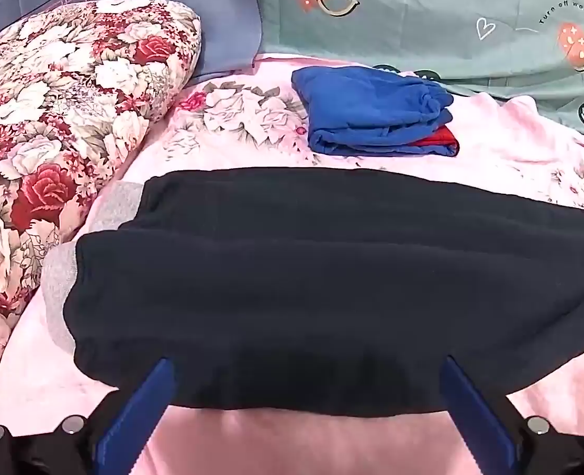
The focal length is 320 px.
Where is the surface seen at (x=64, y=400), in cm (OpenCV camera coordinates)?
(-16.5, 11.0, 16.5)

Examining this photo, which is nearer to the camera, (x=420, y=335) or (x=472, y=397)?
(x=472, y=397)

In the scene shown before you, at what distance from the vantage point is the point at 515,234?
275 mm

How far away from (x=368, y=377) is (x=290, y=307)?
6.5cm

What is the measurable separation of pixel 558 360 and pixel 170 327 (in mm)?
293

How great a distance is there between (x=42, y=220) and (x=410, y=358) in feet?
1.057

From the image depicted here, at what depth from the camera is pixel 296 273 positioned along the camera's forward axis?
204mm

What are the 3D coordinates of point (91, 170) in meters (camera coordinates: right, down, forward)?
(-0.212, -0.075, 0.290)

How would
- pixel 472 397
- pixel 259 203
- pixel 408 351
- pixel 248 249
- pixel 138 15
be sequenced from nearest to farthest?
pixel 472 397, pixel 408 351, pixel 248 249, pixel 259 203, pixel 138 15

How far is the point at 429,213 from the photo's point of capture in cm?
29.3

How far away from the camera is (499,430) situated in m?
0.061

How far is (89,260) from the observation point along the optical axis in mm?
194

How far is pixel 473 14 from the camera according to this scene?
0.438 metres

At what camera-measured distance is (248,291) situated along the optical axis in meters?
0.198

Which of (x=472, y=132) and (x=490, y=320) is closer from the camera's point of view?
(x=490, y=320)

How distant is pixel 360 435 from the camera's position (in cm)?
15.9

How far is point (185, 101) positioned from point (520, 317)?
53.3cm

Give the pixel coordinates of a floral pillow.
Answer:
(6, 153)
